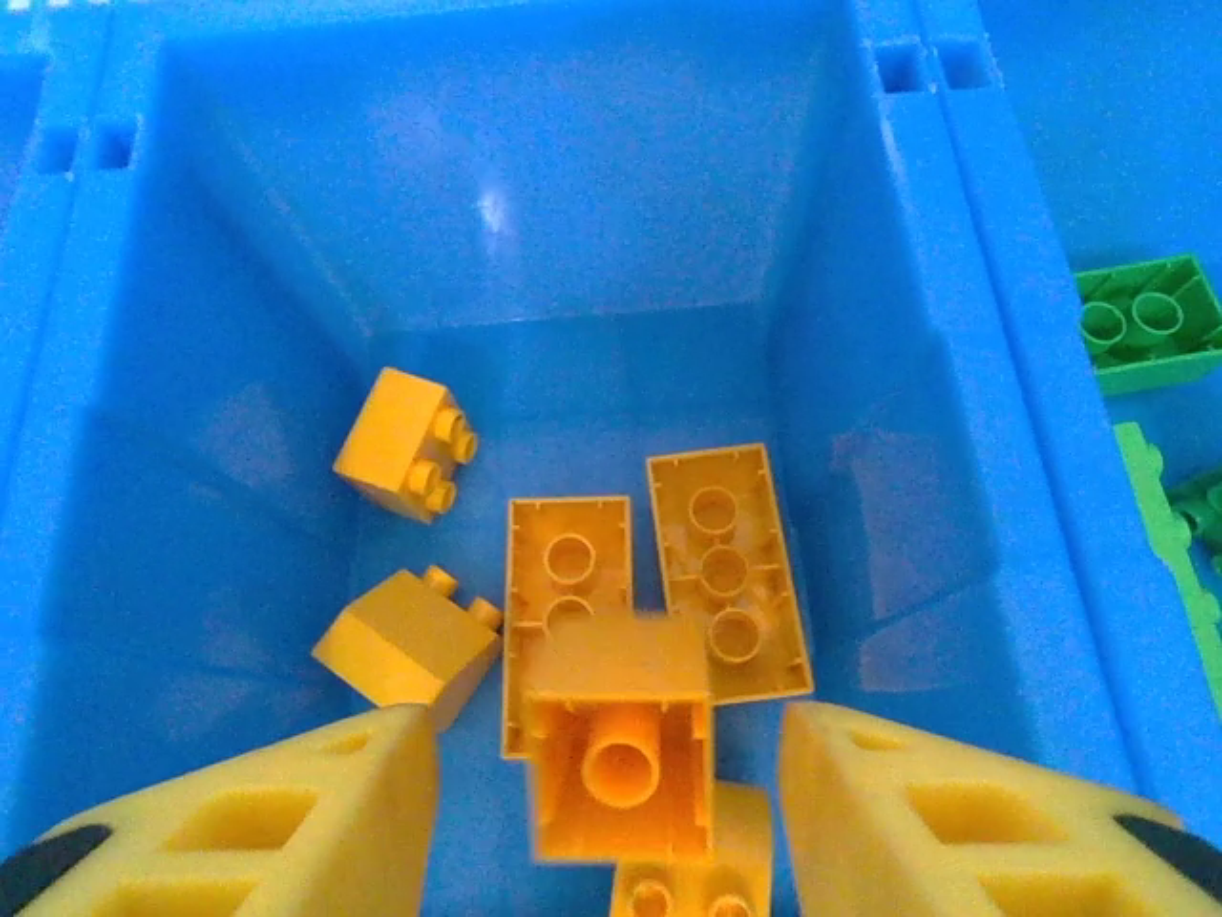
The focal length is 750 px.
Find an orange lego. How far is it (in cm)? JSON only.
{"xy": [722, 554], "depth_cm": 18.8}
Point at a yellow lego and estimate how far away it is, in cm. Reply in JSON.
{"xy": [409, 438], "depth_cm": 19.7}
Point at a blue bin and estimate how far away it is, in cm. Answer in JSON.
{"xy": [655, 228], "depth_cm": 19.6}
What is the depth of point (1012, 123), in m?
0.12
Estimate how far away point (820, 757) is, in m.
0.08
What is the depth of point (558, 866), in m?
0.19
